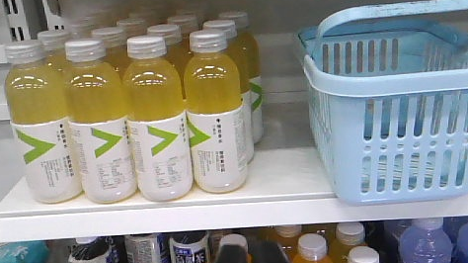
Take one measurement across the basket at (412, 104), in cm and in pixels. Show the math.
Actual size ≈ 20.9 cm
Edges: (403, 3), (421, 200)
Size in pixels = sqrt((421 - 403)^2 + (200 - 3)^2) = 198 px
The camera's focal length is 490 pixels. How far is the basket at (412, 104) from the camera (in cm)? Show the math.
Distance = focal length * actual size / size in pixels = 490 * 20.9 / 198 = 51.7 cm
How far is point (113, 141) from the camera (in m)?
0.537
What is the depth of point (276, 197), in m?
0.566
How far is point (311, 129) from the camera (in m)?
0.679
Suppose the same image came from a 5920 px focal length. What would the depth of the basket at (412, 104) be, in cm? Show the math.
Distance = focal length * actual size / size in pixels = 5920 * 20.9 / 198 = 624.9 cm
